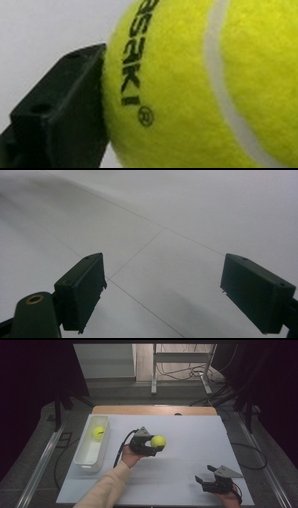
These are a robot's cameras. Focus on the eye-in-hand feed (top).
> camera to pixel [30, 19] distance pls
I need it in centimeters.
Pixel [30, 19] lies at roughly 30.7 centimeters from the camera.
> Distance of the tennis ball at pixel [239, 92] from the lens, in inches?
Seen from the camera, the tennis ball at pixel [239, 92] lies at a depth of 2.8 inches.
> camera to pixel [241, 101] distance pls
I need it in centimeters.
From the viewpoint of this photo, pixel [241, 101] is 7.2 centimeters away.
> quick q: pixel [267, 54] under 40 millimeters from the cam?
No
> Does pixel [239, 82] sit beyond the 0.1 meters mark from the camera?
No
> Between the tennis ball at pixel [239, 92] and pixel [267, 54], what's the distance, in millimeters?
The segment joining the tennis ball at pixel [239, 92] and pixel [267, 54] has a length of 9 millimeters.
